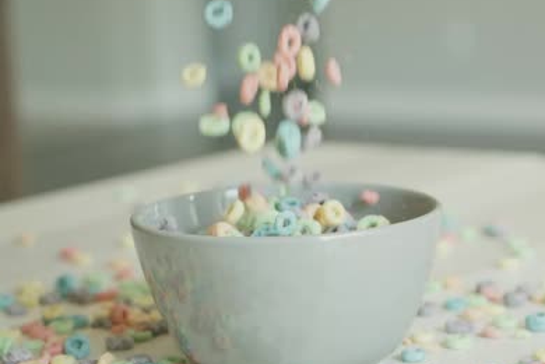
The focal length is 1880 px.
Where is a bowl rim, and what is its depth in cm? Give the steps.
Position in the image: (280, 238)
Endpoints: (132, 227), (439, 210)
Span in the image = √((439 − 132)² + (227 − 210)²) = 307 px
True span ≈ 14.0 cm
Depth = focal length × true span ÷ span in the image = 1880 × 14.0 ÷ 307 = 85.7 cm
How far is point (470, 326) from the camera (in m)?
0.916
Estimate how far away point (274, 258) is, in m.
0.799
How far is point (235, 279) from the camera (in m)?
0.802
